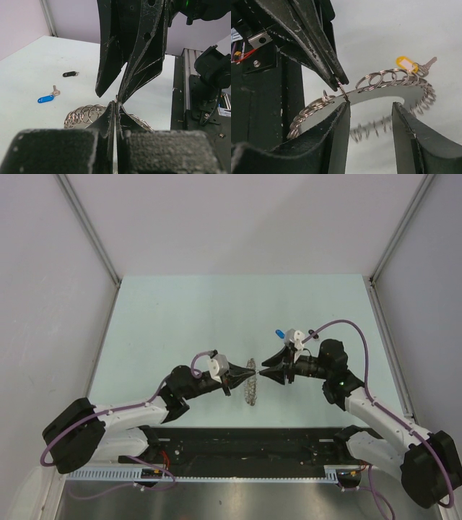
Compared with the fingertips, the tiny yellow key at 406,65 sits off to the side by 2.5 inches to the right.
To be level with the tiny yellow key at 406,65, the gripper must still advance 7.5 inches.
